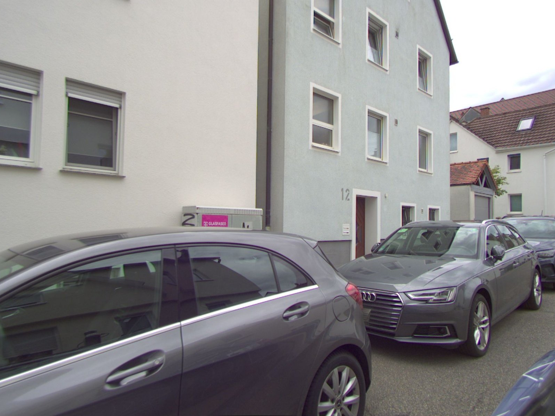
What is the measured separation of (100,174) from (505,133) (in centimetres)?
2670

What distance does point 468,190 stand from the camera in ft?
50.7

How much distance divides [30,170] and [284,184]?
15.5 feet

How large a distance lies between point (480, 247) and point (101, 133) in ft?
18.4

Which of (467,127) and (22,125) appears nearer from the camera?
(22,125)

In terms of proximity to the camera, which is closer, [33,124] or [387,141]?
[33,124]

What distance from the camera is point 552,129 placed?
22.1 m

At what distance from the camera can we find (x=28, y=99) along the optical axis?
4.60 m

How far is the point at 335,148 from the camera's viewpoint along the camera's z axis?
347 inches

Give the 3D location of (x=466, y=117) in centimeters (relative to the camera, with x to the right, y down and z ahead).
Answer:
(1555, -721, 2934)

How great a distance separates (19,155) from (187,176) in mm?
2440

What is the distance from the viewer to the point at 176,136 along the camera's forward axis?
5.84 metres

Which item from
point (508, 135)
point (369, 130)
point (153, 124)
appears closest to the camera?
point (153, 124)

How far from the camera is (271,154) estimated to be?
7900 millimetres

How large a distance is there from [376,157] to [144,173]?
6.77 m

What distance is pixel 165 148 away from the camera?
225 inches

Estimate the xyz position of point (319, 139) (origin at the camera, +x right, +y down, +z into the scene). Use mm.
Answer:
(1214, -1910, 10105)

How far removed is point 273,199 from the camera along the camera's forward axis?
7.84 meters

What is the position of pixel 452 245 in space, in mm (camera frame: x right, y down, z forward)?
(3250, 671, 6646)

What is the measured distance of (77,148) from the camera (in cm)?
496

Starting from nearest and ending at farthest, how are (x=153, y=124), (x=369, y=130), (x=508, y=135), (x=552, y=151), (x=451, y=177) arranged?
(x=153, y=124)
(x=369, y=130)
(x=451, y=177)
(x=552, y=151)
(x=508, y=135)

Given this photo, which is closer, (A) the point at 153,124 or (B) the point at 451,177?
(A) the point at 153,124

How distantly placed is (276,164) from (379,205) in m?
3.88
